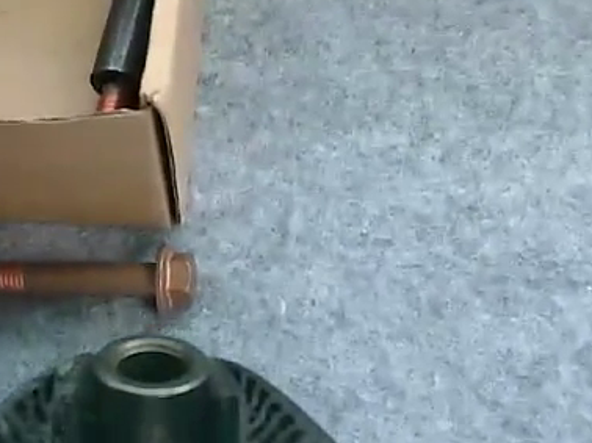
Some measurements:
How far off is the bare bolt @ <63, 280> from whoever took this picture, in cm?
19.2 cm
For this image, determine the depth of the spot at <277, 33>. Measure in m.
0.246 m
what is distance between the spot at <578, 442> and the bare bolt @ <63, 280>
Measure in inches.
5.7 in
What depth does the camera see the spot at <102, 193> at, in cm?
18.7 cm
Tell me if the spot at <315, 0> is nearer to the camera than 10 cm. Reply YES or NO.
NO
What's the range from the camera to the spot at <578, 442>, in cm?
19.2 cm
